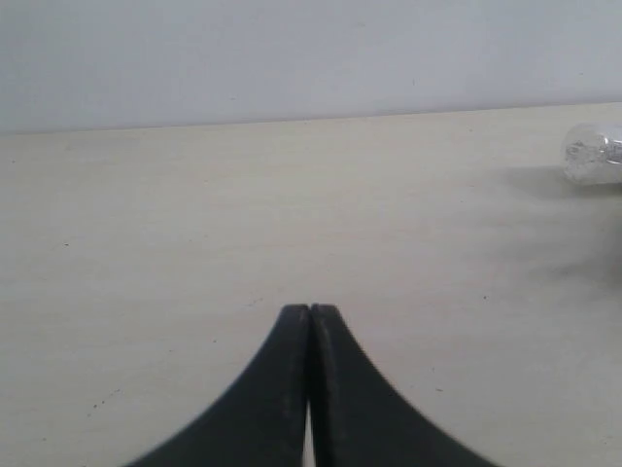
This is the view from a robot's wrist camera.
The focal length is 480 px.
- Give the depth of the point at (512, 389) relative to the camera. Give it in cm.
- It's roughly 30.0 centimeters from the lens.
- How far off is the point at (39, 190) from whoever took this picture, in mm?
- Maybe 533 millimeters.
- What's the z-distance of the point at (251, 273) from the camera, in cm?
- Estimated at 40.1 centimeters.
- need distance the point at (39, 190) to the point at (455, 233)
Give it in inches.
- Around 17.5 inches, point to point.
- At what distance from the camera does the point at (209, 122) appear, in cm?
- It's roughly 67.4 centimeters from the lens.
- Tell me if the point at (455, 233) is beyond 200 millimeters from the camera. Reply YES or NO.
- YES
